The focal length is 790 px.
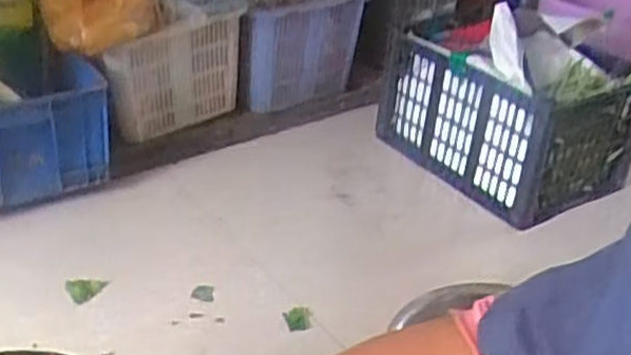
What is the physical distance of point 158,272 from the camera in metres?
1.375

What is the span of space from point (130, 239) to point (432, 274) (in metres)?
0.593

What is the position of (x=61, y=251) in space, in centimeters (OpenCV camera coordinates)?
(-47.4, 13.9, 143.6)

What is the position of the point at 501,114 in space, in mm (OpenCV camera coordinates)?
(370, -124, 1634)

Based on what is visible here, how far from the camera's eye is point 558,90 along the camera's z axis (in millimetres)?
1606

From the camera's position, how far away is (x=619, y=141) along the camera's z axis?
5.601 feet

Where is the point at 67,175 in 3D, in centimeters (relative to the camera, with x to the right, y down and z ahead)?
(-48.5, -0.4, 150.7)

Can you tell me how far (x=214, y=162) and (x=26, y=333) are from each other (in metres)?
0.589

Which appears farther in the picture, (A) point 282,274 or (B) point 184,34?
(B) point 184,34

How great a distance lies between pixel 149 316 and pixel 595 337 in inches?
41.13

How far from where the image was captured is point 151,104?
165.1cm

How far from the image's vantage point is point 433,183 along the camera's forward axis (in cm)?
171.4

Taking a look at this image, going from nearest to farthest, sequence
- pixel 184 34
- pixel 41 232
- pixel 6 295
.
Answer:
pixel 6 295, pixel 41 232, pixel 184 34

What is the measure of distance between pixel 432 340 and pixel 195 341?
2.877 ft

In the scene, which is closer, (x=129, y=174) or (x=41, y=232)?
(x=41, y=232)

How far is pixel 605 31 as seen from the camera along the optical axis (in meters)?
1.658

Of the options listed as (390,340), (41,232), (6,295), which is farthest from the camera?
(41,232)

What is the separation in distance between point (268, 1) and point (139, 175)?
0.466 meters

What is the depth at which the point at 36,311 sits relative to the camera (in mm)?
1318

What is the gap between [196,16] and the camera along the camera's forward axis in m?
1.596

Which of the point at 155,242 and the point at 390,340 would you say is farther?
the point at 155,242

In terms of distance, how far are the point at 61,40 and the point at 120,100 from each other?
210 mm

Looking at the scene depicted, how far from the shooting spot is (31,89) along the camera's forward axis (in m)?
1.481
